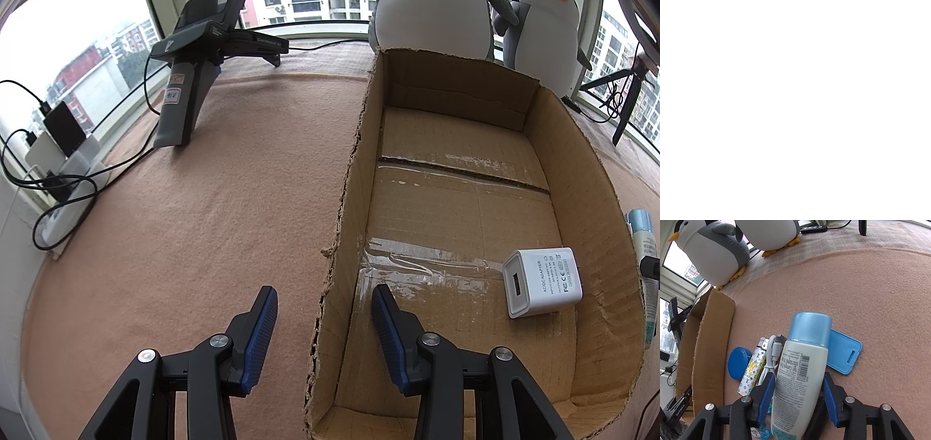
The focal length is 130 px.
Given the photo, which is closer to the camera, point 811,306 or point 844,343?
point 844,343

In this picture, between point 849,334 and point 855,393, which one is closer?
point 855,393

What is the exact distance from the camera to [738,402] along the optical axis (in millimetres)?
65

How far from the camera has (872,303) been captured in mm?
124

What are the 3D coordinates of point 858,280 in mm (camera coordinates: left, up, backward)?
(-81, 66, -143)

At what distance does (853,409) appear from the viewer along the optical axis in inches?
2.37

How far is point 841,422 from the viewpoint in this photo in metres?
0.056

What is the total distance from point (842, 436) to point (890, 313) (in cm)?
14.1

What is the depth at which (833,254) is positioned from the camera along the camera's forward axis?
0.180 m

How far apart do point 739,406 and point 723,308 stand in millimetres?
196

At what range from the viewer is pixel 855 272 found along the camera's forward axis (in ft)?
0.490

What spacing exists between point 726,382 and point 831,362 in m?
0.175

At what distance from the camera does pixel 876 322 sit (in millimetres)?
115

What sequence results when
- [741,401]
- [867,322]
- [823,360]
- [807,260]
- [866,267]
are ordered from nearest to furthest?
[741,401] < [823,360] < [867,322] < [866,267] < [807,260]

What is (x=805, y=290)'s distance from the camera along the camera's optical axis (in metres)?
0.174

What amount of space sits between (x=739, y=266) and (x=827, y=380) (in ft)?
1.132

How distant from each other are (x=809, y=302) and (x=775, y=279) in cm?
9.4

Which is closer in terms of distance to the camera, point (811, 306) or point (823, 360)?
point (823, 360)

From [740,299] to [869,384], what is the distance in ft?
0.873

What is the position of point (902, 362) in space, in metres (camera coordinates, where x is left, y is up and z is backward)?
(-0.105, -0.028, -0.089)

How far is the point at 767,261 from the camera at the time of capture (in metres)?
0.265

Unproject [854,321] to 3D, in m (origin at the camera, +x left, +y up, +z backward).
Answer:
(-0.064, 0.011, -0.128)

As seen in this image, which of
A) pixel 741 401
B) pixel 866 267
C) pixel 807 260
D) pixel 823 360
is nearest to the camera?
pixel 741 401
